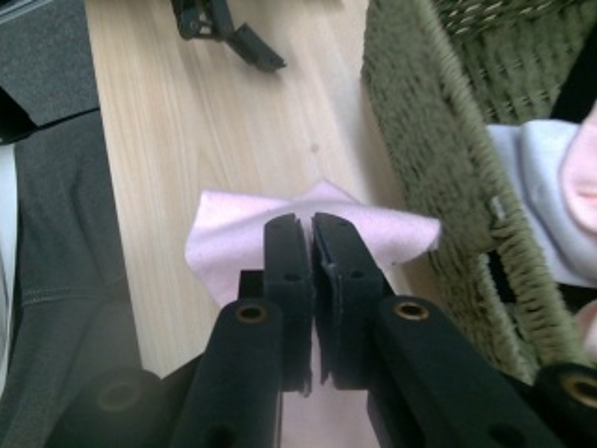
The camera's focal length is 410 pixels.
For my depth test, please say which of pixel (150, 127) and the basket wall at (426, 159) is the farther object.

pixel (150, 127)

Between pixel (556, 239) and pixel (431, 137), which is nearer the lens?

pixel (431, 137)

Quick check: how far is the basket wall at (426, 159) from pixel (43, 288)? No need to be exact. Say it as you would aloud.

three hundred thirty-nine millimetres

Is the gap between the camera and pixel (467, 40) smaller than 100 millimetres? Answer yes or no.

no

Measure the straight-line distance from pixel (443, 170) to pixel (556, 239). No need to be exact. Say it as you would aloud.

eighty-six millimetres

